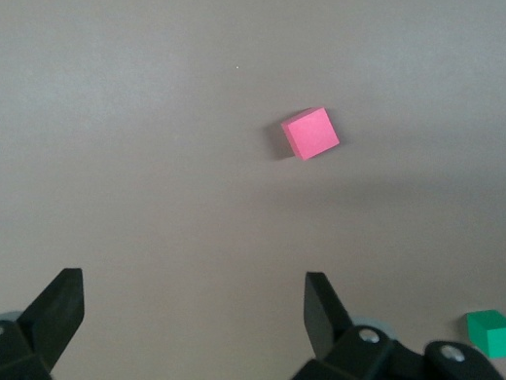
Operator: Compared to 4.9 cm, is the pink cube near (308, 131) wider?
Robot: Yes.
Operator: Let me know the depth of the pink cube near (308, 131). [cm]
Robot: I'd say 55.3 cm.
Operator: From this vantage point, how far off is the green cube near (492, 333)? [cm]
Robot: Looks like 59.4 cm.
